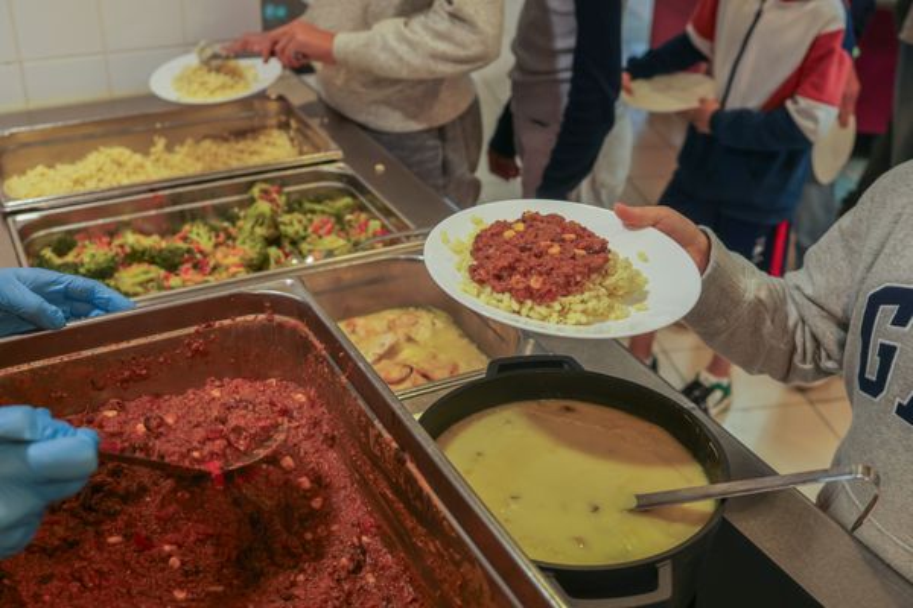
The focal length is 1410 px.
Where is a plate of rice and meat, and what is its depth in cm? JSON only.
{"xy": [562, 269], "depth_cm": 126.9}
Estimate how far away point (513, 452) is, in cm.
121.7
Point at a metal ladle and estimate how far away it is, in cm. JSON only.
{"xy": [763, 487], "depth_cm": 111.9}
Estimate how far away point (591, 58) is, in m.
1.988
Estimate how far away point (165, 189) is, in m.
1.817
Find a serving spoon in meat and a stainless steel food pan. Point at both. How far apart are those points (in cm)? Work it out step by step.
Serving spoon in meat: pixel (201, 468), depth ≈ 115.5 cm
Stainless steel food pan: pixel (192, 209), depth ≈ 184.0 cm
Offset in the image plane ≈ 29.2 cm
Depth offset = 184.0 − 115.5 = 68.5 cm
Distance = √(offset in the image plane² + depth offset²) = √(29.2² + 68.5²) = 74.5 cm
